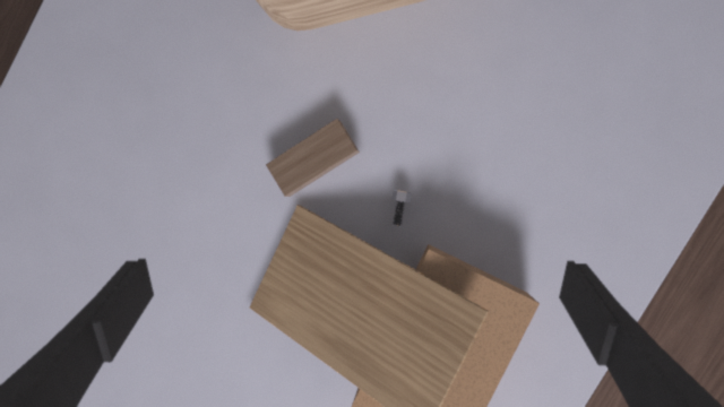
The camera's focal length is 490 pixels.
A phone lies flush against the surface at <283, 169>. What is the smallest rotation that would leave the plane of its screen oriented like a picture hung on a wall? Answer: 90°.
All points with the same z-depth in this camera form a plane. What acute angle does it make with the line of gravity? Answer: 83°.
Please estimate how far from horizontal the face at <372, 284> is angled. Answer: 20°.
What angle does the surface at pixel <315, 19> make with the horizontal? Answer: 90°.
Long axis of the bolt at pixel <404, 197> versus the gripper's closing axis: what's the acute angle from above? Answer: 81°.
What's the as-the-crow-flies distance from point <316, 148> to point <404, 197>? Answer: 3.0 inches.
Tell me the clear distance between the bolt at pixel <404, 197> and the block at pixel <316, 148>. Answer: 1.6 inches.
